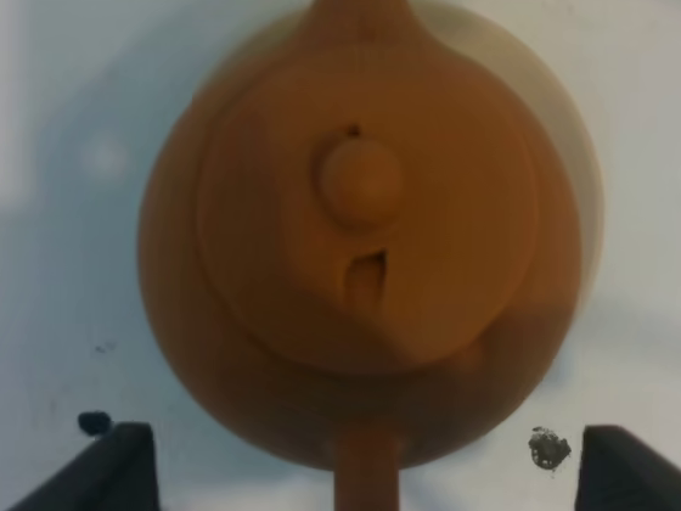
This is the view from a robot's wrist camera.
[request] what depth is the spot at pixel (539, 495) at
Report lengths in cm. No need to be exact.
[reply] 19 centimetres
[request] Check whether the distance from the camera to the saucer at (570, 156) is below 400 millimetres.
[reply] yes
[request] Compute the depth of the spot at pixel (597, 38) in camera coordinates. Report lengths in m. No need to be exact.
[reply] 0.19 metres
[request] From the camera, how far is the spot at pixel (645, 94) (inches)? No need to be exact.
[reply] 8 inches
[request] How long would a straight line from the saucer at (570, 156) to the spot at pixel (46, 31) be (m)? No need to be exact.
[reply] 0.14 metres
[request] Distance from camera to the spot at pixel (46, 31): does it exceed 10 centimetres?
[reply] yes
